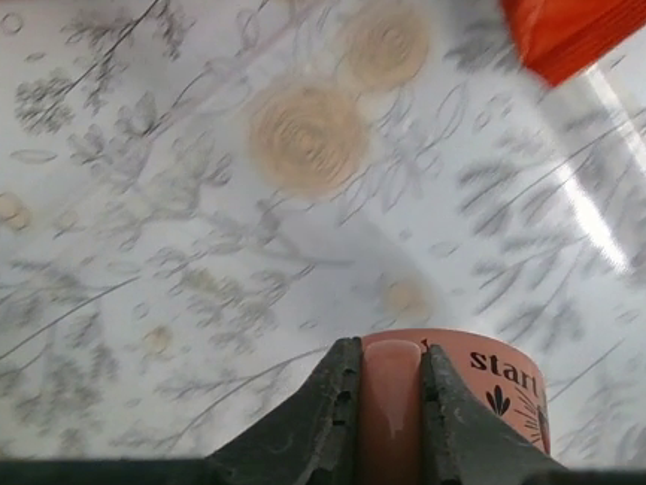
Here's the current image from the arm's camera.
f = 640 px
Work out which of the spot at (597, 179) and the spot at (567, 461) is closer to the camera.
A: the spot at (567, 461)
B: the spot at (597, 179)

B

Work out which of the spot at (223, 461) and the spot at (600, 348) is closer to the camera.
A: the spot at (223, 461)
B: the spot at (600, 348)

A

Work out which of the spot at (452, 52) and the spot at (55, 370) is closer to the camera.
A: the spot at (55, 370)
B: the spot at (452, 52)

B

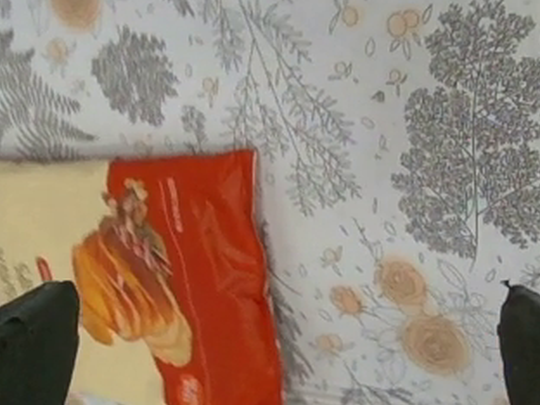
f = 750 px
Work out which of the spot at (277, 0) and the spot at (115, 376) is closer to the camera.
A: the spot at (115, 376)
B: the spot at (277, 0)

B

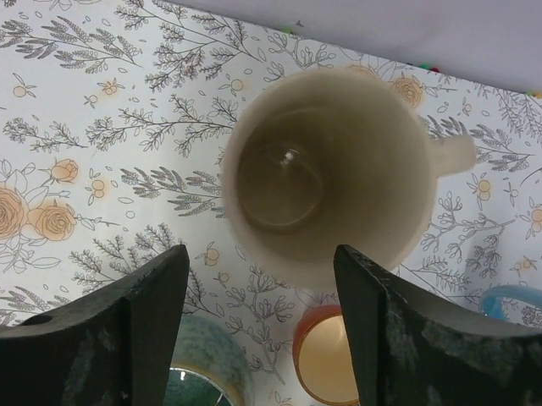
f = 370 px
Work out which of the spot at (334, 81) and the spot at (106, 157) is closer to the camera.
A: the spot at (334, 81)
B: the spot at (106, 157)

A

